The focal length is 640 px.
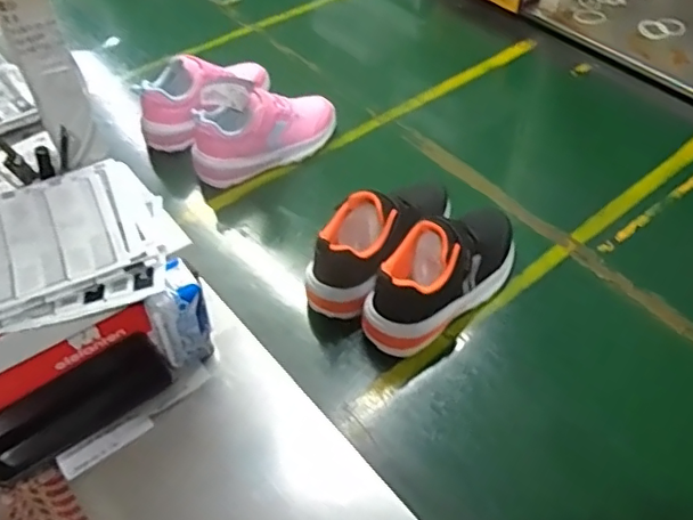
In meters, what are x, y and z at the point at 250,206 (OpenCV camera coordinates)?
(-0.131, -0.073, 0.889)

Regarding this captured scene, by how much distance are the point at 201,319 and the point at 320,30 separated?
1098 mm

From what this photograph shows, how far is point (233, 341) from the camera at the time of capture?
667 mm

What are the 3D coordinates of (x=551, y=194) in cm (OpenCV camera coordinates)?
(42.8, -13.7, 129.8)

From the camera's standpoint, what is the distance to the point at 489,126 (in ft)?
4.139

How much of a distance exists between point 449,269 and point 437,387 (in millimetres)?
123

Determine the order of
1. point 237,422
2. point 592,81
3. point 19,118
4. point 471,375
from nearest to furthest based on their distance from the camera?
point 237,422 → point 471,375 → point 19,118 → point 592,81

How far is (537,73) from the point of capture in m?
1.166

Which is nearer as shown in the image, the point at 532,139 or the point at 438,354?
the point at 438,354

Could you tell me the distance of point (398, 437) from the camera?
62.4cm

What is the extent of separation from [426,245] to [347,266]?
88mm

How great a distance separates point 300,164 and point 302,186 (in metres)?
0.030

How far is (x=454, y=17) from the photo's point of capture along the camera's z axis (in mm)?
1219

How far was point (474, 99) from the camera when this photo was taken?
1233 millimetres

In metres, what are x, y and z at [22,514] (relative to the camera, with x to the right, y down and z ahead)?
(-0.270, 0.213, 0.553)

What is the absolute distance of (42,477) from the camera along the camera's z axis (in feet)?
1.873

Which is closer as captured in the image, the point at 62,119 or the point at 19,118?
the point at 62,119

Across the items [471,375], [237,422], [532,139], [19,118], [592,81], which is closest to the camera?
[237,422]

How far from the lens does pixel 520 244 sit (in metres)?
0.756

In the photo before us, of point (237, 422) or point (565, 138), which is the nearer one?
point (237, 422)

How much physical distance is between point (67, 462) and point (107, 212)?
0.231 m

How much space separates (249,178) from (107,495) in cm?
44.5

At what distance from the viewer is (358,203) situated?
0.688 metres
